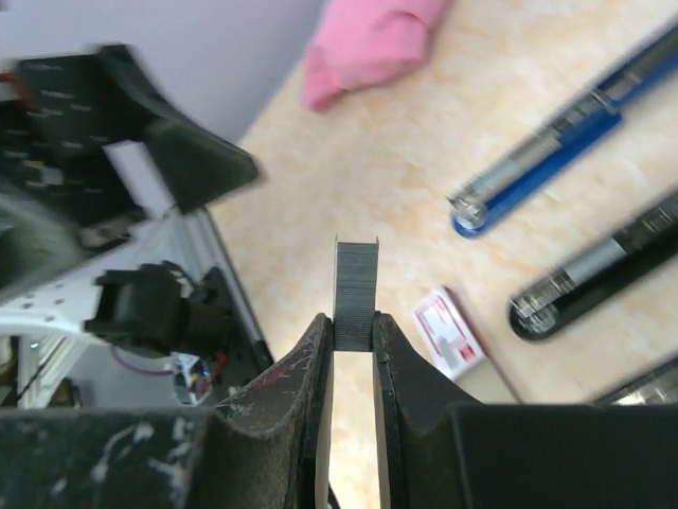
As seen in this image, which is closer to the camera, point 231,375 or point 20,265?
point 20,265

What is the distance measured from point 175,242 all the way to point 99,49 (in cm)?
51.2

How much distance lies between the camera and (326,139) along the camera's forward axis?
0.57m

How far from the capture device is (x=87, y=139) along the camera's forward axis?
24.4 cm

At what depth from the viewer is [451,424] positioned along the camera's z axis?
3.7cm

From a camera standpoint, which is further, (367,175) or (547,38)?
(367,175)

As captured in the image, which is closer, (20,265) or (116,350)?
(20,265)

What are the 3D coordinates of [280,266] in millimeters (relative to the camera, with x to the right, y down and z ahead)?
(-68, 14, 549)

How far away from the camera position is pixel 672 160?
0.983 ft

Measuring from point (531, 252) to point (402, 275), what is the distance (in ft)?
0.40

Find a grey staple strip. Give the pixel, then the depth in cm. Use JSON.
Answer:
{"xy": [355, 292], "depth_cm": 13.6}

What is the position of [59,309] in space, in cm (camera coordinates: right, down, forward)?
(-27.1, 5.3, 46.2)

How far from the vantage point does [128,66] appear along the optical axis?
10.03 inches

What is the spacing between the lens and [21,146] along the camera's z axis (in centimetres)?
23.1

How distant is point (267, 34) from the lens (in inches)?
26.45

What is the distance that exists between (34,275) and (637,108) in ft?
1.26

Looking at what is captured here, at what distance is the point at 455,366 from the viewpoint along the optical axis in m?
0.35

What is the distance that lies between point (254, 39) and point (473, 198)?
0.47 meters
